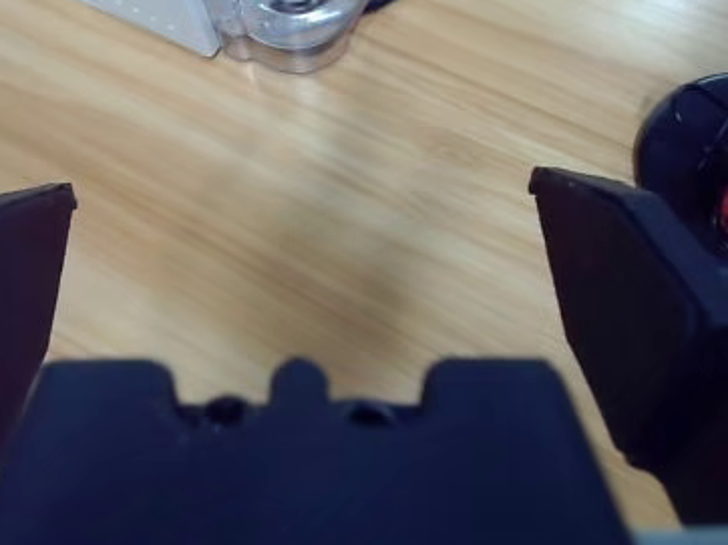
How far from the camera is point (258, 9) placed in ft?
0.891

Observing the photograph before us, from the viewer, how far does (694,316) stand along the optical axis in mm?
79

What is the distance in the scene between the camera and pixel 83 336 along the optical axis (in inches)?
11.56

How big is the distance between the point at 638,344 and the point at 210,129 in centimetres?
27.4

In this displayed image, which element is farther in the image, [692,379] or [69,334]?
[69,334]

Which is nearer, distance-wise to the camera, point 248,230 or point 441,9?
point 248,230

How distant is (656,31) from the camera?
33.8cm

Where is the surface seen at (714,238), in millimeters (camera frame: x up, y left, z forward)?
(17, -165, 303)

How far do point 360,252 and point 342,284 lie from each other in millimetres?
19

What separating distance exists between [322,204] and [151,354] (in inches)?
4.57

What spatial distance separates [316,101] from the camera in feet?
1.064

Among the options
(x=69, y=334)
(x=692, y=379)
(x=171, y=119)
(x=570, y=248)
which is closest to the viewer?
(x=692, y=379)

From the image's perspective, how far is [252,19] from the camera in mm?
281

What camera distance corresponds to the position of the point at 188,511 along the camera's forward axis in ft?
0.152

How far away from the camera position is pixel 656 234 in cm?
8.9

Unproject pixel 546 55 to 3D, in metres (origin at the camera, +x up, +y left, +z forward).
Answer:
(0.120, -0.100, 0.333)

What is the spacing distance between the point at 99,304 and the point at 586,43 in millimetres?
298

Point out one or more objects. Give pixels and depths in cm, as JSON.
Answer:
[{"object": "capsule stand", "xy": [682, 143], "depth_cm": 31.2}]
